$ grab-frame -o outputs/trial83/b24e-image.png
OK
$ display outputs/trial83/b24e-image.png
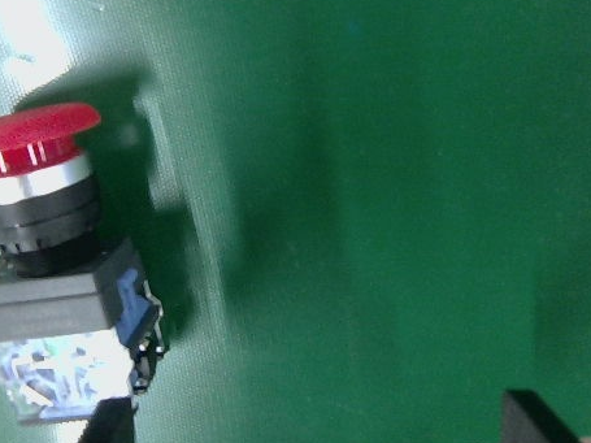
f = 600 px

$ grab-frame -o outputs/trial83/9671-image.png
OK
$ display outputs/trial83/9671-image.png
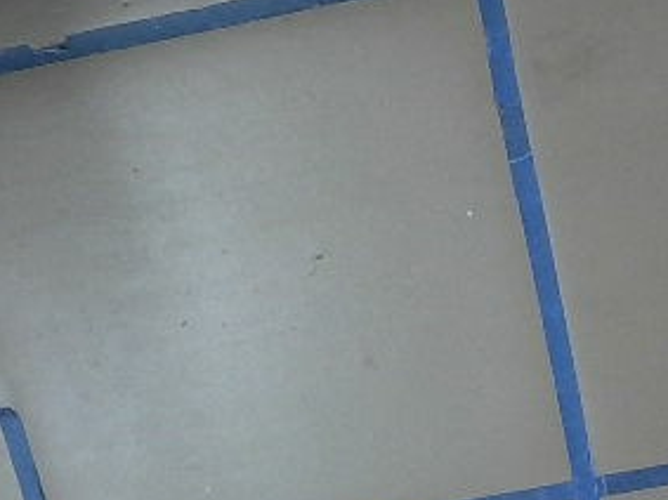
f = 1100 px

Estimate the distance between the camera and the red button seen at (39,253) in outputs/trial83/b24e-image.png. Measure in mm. 144 millimetres
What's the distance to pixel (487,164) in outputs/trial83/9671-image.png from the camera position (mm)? 456 millimetres
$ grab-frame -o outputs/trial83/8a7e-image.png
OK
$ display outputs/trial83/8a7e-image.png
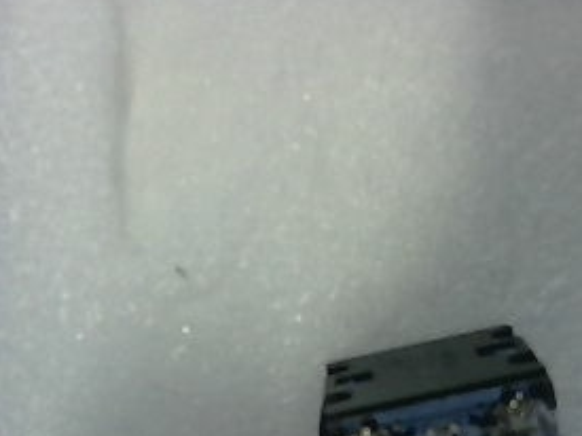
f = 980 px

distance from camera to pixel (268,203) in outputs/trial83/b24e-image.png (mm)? 162 millimetres
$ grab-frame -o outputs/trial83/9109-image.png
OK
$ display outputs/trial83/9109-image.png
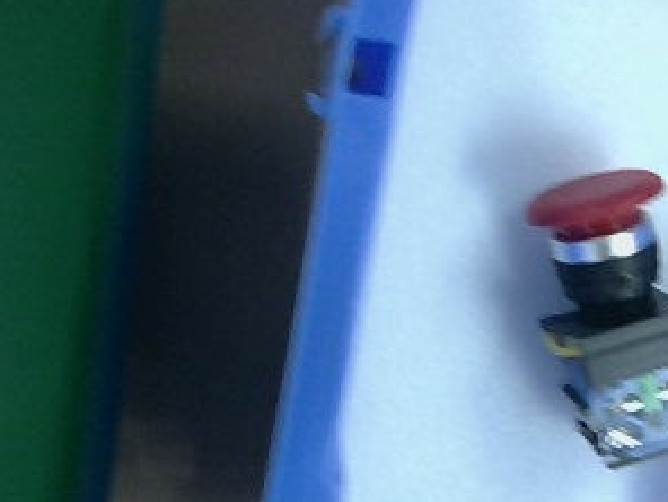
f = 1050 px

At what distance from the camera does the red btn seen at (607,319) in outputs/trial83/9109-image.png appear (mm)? 285 millimetres
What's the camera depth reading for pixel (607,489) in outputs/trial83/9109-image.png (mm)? 320 millimetres
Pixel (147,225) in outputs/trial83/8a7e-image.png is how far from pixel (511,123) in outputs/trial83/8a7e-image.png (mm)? 70 millimetres
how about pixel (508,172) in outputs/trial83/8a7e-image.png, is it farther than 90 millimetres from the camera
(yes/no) Yes
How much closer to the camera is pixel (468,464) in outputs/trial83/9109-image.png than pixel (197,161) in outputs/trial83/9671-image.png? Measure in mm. 154 millimetres
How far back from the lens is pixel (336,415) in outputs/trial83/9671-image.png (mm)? 498 millimetres
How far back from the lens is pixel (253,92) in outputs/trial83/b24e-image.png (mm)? 154 millimetres
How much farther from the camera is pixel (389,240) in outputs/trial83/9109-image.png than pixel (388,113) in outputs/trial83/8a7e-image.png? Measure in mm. 121 millimetres
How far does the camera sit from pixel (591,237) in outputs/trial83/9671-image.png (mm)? 460 millimetres
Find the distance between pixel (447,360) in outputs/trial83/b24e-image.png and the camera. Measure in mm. 169 millimetres
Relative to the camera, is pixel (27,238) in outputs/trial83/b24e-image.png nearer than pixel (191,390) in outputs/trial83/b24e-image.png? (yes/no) Yes
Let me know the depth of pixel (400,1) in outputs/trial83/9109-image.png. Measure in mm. 189 millimetres
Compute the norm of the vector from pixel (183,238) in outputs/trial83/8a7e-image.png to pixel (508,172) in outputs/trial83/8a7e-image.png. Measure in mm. 62 millimetres
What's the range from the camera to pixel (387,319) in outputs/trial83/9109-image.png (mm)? 309 millimetres
